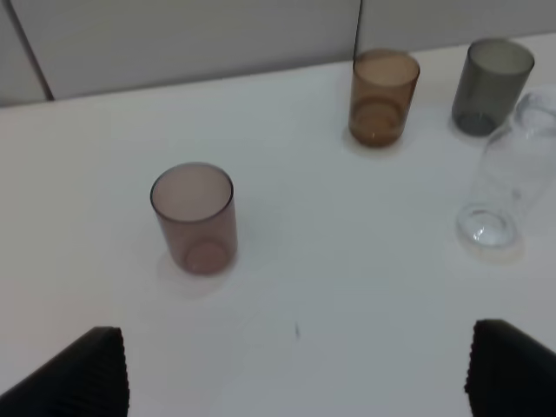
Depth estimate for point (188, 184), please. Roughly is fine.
about 18in
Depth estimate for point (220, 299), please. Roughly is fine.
about 19in
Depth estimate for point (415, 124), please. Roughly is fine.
about 25in
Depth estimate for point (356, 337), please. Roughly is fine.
about 18in
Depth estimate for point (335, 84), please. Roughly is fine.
about 27in
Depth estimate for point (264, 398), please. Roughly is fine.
about 16in
